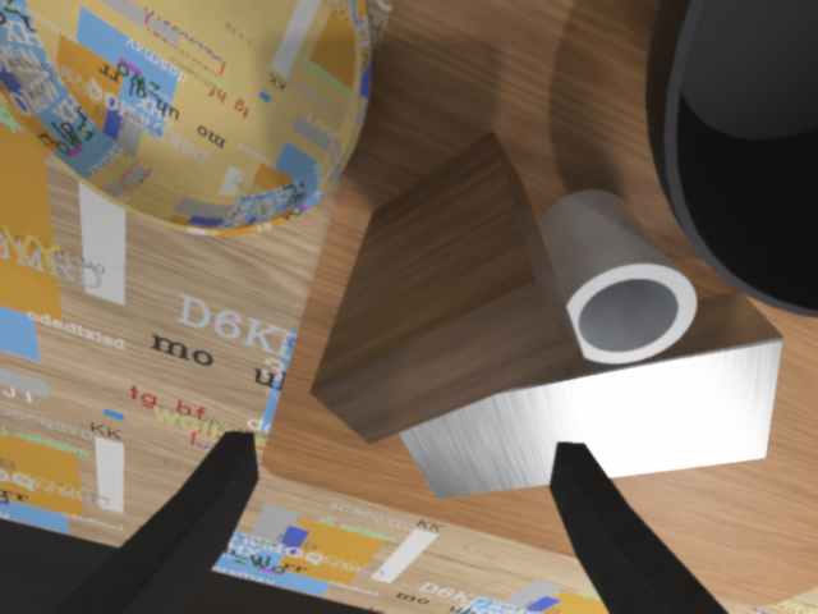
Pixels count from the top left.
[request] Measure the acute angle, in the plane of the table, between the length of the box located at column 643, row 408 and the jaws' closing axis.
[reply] Approximately 22 deg
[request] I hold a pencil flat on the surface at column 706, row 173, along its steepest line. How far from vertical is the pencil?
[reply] Approximately 26 deg
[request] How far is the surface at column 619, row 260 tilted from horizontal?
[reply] Approximately 89 deg
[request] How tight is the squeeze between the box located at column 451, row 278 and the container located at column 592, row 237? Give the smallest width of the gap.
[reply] Approximately 0.015 m
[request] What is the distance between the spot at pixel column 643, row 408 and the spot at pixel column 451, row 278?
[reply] Approximately 0.123 m
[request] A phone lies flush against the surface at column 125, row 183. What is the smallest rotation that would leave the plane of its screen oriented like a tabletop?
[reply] Approximately 78 deg
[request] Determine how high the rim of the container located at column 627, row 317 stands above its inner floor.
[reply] Approximately 0.043 m
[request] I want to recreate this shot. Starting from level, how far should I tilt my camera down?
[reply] Approximately 53 deg
